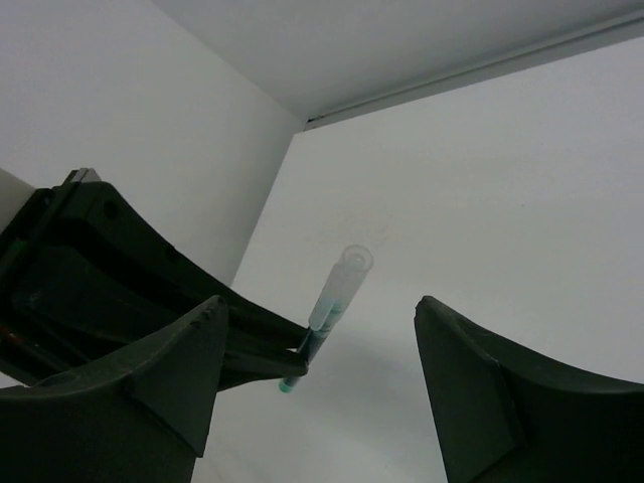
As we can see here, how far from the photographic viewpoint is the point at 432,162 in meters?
0.516

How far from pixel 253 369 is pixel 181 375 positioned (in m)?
0.094

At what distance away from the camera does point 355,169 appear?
0.631 metres

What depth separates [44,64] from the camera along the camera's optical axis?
2.100 feet

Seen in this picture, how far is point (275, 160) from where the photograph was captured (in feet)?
3.017

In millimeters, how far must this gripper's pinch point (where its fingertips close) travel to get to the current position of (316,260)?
454

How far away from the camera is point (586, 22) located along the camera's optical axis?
46.1cm

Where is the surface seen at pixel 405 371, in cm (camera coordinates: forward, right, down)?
(41.5, 8.2, 13.4)

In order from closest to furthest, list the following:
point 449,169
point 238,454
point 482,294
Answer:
1. point 482,294
2. point 449,169
3. point 238,454

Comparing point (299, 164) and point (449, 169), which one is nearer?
point (449, 169)

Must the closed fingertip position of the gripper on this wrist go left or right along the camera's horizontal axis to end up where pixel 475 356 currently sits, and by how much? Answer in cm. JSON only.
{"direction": "right", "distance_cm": 3.6}

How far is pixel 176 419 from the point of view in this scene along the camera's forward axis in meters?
0.097

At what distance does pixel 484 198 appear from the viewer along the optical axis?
0.435m

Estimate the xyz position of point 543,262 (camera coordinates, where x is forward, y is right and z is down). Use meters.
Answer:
(0.360, 0.199, 0.016)

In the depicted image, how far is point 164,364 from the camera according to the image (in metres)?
0.090

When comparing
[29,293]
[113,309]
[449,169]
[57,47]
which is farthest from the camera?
[57,47]

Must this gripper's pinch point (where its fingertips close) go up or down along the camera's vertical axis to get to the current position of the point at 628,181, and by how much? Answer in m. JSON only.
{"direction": "up", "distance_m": 0.077}

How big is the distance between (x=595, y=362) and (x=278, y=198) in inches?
23.22

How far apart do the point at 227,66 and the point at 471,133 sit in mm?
572

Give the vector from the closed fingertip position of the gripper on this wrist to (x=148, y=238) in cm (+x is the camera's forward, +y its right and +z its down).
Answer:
(1.5, -7.2, -2.5)

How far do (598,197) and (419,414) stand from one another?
26.0 centimetres

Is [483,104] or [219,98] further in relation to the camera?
[219,98]

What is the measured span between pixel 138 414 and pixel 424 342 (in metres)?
0.093

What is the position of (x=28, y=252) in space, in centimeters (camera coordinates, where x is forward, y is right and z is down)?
(13.1, -10.0, 0.3)

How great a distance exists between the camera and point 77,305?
13.2 cm

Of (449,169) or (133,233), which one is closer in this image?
(133,233)

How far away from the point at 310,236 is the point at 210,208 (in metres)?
0.294
